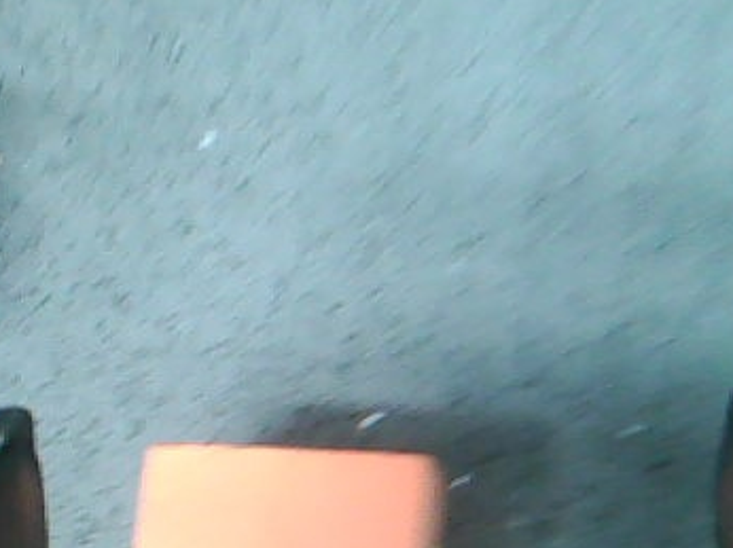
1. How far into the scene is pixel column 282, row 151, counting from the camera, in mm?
306 millimetres
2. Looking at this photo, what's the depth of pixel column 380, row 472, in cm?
21.8 centimetres
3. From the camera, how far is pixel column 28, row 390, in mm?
293 millimetres
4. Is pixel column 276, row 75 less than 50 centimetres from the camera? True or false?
True
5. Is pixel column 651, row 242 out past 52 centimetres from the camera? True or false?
False
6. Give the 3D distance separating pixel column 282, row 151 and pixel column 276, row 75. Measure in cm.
2.5 centimetres
